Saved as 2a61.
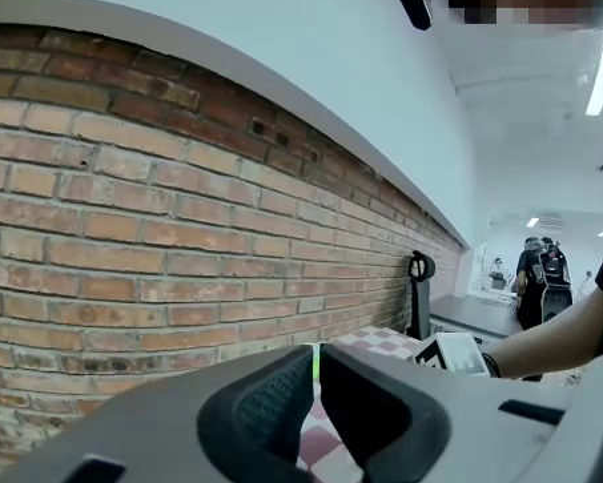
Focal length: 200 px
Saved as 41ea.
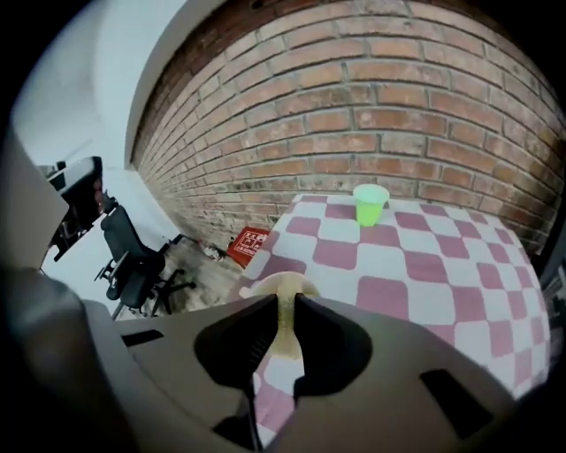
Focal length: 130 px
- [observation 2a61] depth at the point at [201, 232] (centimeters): 42.8
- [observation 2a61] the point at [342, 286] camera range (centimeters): 75.5
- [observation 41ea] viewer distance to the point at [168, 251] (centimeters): 192.9
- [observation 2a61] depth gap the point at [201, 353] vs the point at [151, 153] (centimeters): 9.3
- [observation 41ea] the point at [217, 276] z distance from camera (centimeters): 133.3
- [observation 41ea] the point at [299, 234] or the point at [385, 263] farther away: point at [299, 234]
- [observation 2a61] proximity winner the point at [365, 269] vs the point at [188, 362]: point at [188, 362]
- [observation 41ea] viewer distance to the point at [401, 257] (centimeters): 20.8
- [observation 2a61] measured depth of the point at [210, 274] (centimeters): 44.7
